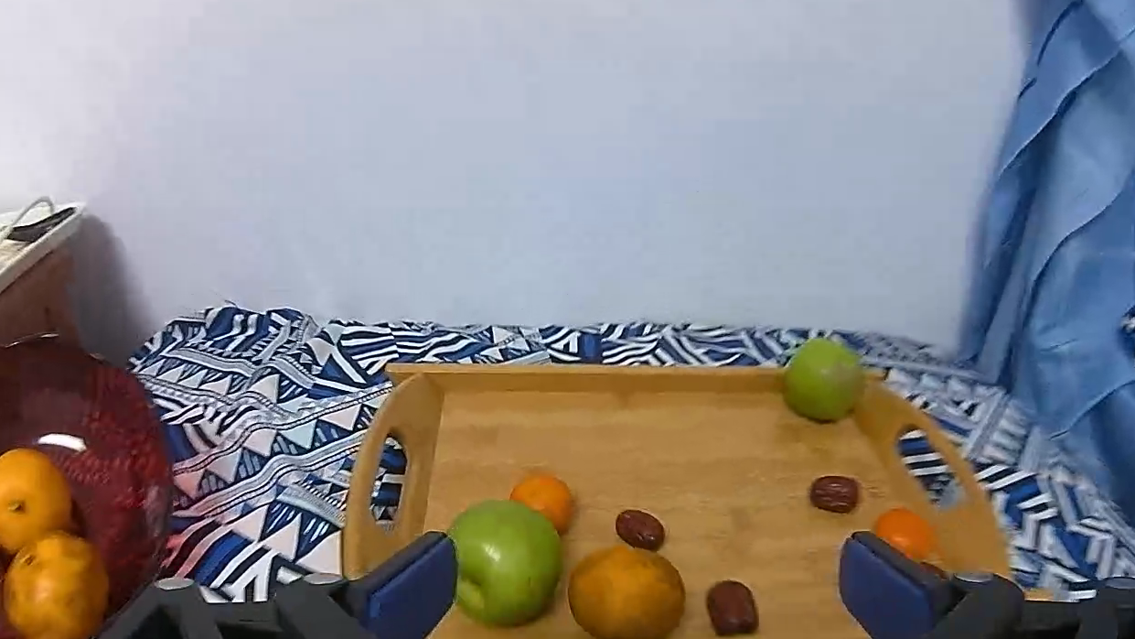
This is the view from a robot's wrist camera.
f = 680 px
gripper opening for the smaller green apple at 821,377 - 5.6 centimeters
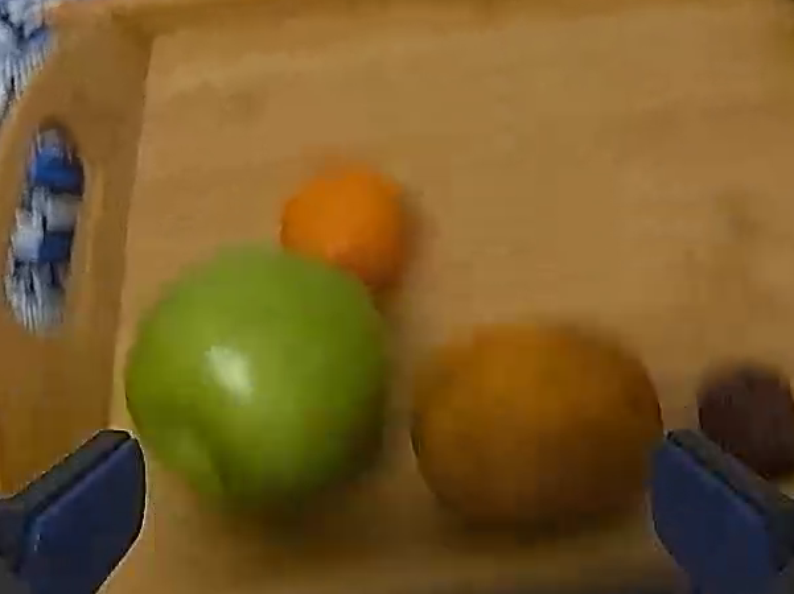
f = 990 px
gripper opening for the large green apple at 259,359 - 5.4 centimeters
